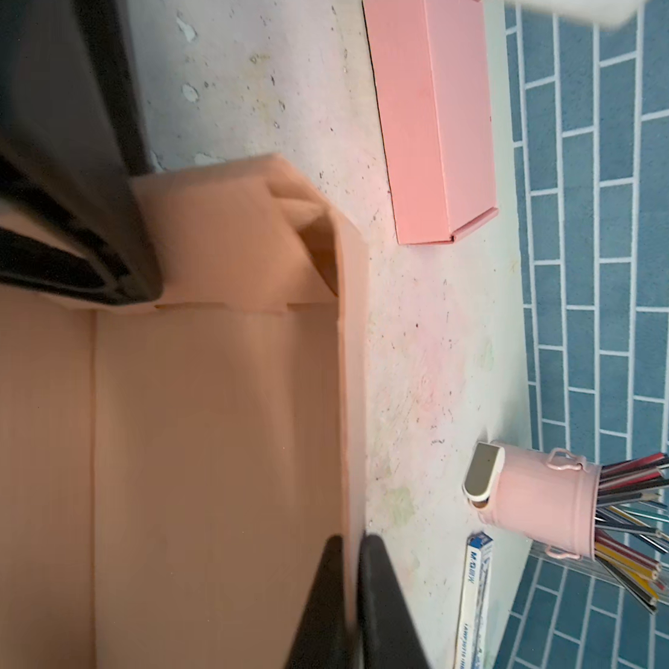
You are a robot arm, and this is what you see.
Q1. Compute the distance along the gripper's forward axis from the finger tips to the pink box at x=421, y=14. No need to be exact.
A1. 24 cm.

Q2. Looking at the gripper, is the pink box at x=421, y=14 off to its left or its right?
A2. Right.

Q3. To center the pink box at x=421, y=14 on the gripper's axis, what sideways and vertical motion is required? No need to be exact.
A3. 5 cm right / 13 cm up.

